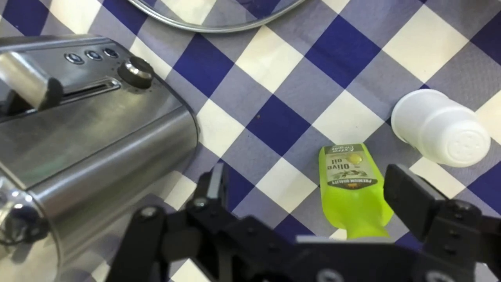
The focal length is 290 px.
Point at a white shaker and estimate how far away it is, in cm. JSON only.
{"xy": [440, 127], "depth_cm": 17.4}
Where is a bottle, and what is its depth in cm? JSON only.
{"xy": [350, 184], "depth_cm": 18.1}
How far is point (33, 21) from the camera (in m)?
0.285
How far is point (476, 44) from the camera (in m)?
0.214
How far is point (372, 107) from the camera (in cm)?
24.1
